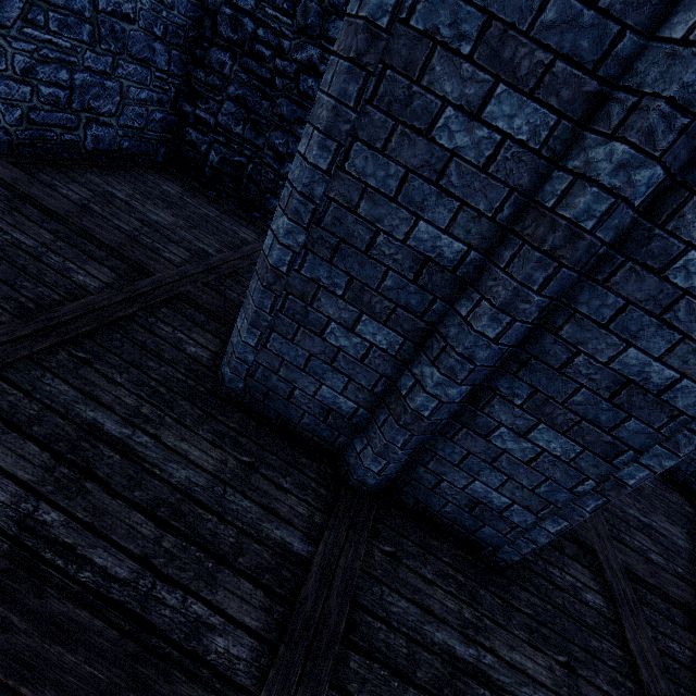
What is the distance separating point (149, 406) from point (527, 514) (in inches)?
128

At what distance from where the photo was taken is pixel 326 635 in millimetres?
2160

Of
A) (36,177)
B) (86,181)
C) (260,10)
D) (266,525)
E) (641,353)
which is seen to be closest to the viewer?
(641,353)

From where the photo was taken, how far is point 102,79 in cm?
523

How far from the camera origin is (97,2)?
465 cm

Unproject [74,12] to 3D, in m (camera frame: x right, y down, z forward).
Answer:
(-3.53, -4.33, 4.49)

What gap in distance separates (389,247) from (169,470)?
7.28 ft

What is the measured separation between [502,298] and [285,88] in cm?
640

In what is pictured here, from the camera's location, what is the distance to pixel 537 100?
1.76 meters

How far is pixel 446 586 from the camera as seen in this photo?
2.81m

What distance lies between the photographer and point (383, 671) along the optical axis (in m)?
2.18

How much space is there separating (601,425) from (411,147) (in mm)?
2212

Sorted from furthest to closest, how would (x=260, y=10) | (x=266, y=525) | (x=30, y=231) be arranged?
(x=260, y=10), (x=30, y=231), (x=266, y=525)

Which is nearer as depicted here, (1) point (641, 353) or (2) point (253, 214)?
(1) point (641, 353)

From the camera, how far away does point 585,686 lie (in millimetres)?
2703

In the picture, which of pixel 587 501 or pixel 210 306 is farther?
pixel 210 306

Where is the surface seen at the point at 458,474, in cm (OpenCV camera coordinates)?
(93, 106, 292)

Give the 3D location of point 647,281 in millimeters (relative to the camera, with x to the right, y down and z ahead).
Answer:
(1685, -376, 1957)

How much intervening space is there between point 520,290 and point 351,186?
3.95ft

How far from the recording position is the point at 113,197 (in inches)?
201

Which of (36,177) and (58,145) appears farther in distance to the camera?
(58,145)

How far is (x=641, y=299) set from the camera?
2.00m

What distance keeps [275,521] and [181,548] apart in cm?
65
